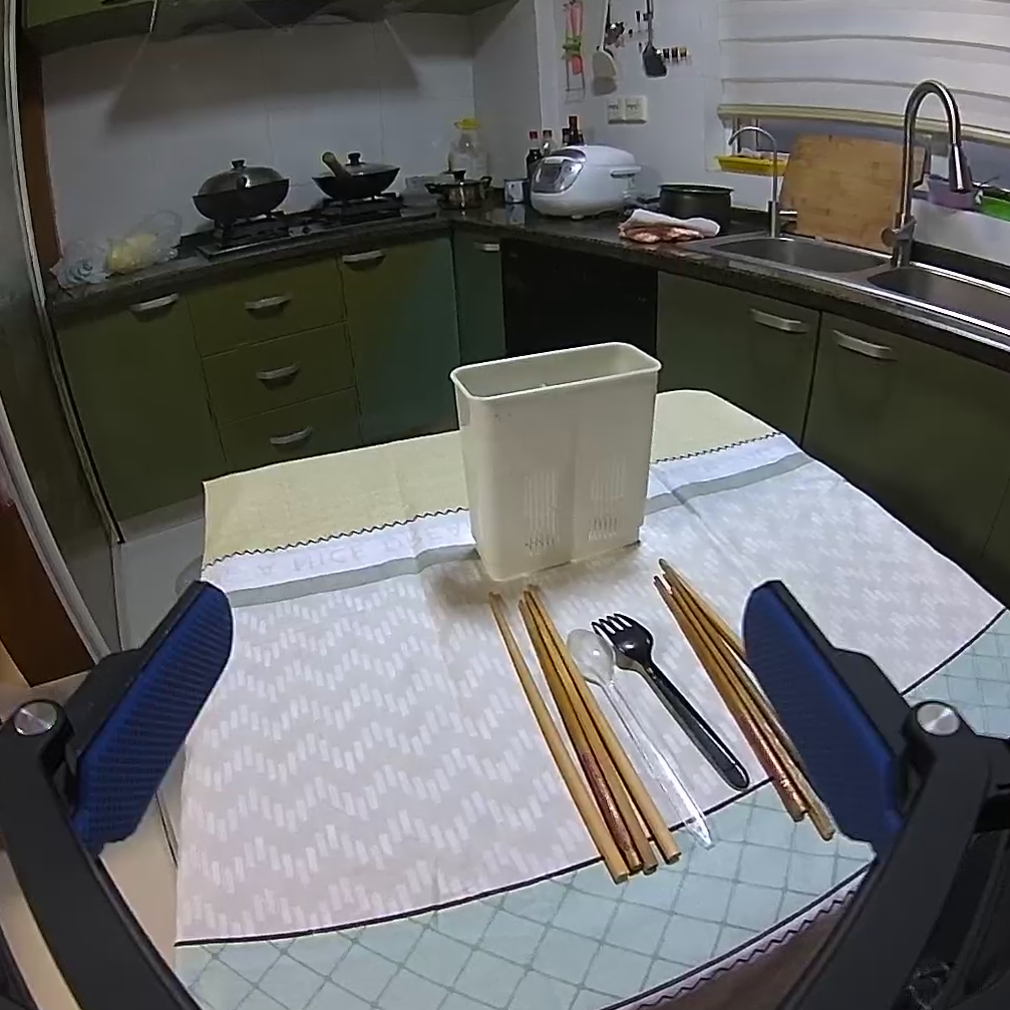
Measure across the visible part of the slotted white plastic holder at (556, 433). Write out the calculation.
Real size ≈ 16.1 cm
Edges: (553, 352), (580, 558)
Size in pixels = √((580 - 553)² + (558 - 352)²) = 208 px
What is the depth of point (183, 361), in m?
1.610
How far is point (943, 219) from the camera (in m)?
1.093
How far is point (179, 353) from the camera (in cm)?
159.4
